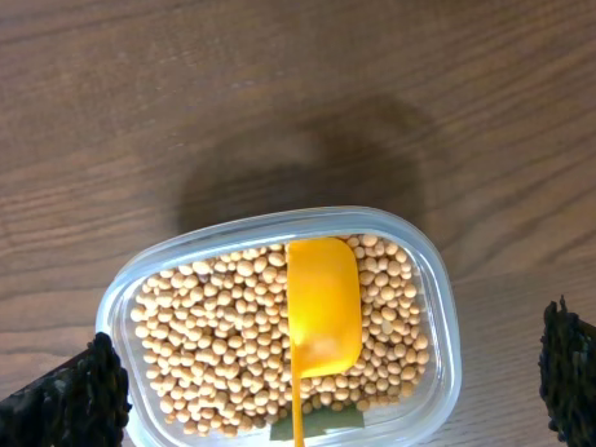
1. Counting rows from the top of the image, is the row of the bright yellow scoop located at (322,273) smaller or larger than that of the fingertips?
The row number is smaller for the bright yellow scoop located at (322,273).
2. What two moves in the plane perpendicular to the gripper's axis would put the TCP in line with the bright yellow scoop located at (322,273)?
Shift 0.2 centimetres to the right and 3.3 centimetres down.
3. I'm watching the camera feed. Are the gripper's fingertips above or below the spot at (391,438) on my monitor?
In the shot, the gripper's fingertips are above the spot at (391,438).
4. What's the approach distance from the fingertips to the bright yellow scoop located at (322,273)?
9.1 centimetres from the fingertips.
